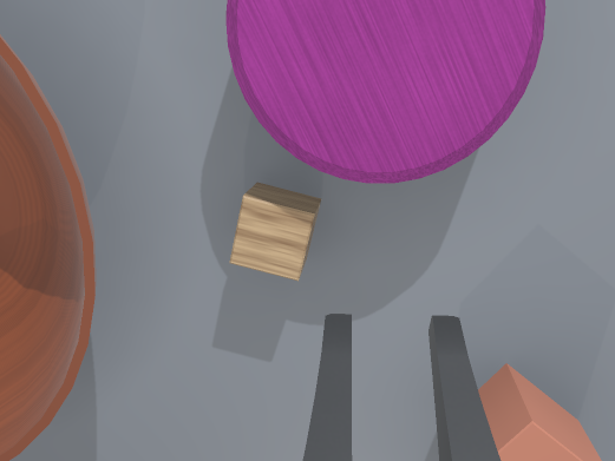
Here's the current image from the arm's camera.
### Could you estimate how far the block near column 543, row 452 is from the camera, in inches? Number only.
6.8

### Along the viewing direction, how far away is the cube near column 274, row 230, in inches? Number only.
7.0

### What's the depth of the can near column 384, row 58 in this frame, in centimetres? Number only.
14.9

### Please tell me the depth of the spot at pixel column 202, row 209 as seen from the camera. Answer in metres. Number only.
0.204

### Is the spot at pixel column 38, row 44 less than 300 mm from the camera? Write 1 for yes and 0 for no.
1

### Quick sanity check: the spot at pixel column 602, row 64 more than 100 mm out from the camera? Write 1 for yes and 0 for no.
1

